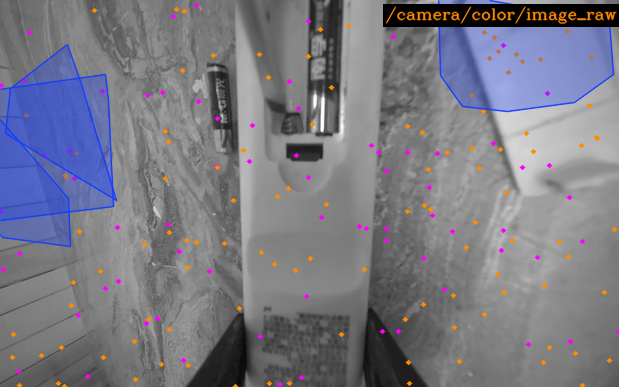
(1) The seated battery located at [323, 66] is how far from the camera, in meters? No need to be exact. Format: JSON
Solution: {"estimate_m": 0.06}
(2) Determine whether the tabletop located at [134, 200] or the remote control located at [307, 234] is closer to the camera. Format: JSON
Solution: {"estimate": "remote control"}
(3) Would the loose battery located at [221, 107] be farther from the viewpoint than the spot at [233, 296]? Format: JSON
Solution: {"estimate": false}
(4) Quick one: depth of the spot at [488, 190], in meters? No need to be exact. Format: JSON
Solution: {"estimate_m": 0.07}
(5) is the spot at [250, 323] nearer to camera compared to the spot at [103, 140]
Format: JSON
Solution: {"estimate": true}
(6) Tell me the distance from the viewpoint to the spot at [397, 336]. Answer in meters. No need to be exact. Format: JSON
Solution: {"estimate_m": 0.10}
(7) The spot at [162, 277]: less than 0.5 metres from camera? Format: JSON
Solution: {"estimate": true}
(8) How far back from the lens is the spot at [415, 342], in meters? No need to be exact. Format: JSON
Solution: {"estimate_m": 0.10}
